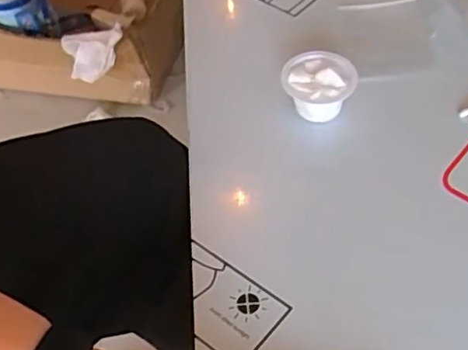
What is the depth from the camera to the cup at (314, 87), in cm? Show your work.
Opposite edges: (280, 80), (358, 80)
Actual span across the view ≈ 5.8 cm
Span in pixels = 358 - 280 = 78 px
Focal length ≈ 560 px
Depth = focal length × actual span / span in pixels = 560 × 5.8 / 78 = 41.6 cm
